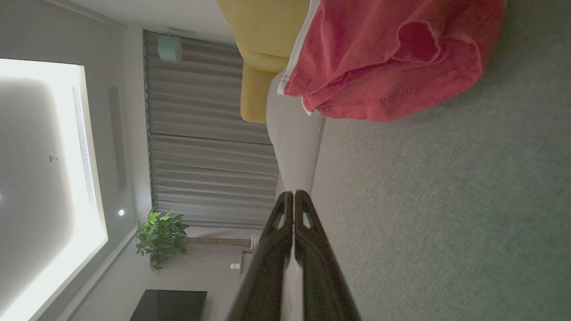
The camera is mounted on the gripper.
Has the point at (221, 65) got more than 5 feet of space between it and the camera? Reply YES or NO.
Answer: YES
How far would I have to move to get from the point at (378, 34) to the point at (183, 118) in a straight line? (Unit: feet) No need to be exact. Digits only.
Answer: 12
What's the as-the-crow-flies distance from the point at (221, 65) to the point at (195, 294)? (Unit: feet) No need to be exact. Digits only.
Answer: 10
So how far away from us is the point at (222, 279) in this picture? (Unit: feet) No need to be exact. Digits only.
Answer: 10
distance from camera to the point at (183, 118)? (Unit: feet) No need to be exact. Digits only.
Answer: 12
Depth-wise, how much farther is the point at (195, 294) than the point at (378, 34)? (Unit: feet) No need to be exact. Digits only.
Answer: 8
